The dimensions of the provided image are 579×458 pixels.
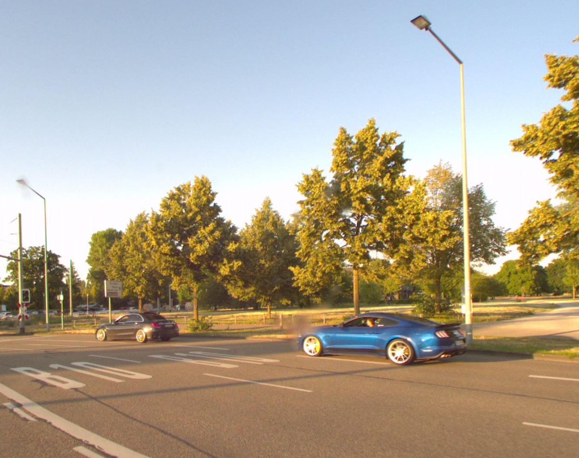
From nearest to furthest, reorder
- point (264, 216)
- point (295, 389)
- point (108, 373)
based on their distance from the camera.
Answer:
point (295, 389)
point (108, 373)
point (264, 216)

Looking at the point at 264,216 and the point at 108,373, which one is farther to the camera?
the point at 264,216

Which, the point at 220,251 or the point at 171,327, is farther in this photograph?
the point at 220,251

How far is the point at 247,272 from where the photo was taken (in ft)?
89.0

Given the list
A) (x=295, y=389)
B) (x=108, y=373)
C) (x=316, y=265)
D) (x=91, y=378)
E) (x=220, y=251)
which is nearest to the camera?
(x=295, y=389)

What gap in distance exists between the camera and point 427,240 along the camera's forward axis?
749 inches

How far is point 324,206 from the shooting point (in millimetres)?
18133

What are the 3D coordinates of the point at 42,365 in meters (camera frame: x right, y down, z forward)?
(-6.57, 3.50, 9.97)

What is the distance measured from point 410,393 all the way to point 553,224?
10.1 metres

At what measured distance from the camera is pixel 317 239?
22.7 m

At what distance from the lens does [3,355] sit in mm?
12509

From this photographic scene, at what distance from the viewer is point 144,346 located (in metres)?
15.6

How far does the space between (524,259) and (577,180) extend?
8.38ft

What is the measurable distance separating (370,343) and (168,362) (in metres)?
5.55

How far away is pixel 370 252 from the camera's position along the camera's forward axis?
1943 cm

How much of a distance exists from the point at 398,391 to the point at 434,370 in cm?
298

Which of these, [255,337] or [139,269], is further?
[139,269]

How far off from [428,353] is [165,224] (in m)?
16.6

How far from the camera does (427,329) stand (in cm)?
1129

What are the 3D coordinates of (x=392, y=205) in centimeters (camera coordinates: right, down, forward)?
(391, -83, 1910)

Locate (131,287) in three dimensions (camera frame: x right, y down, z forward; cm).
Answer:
(-1408, 490, 3598)

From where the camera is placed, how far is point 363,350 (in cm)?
1218

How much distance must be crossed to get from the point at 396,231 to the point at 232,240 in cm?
1070
